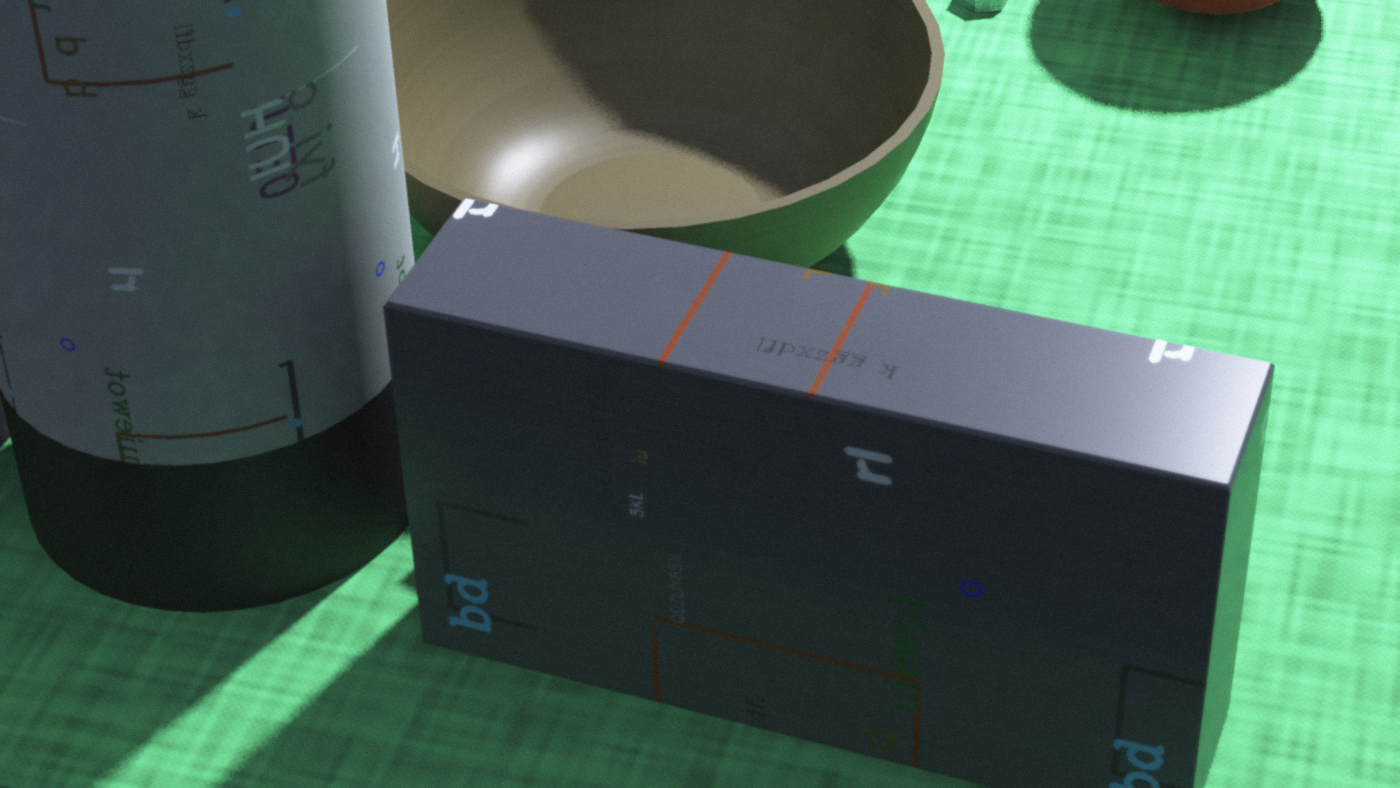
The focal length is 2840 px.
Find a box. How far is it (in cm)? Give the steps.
Position in the image: (826, 502)
Edges: (397, 425), (1243, 598)
Size in pixels = √((1243 - 397)² + (598 - 425)²) = 864 px
Physical size ≈ 16.1 cm
Depth = focal length · physical size / size in pixels = 2840 · 16.1 / 864 = 52.9 cm
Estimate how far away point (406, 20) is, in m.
0.678
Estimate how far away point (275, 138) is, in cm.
51.9
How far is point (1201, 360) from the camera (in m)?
0.500
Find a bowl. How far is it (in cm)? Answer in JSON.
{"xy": [667, 113], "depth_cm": 70.8}
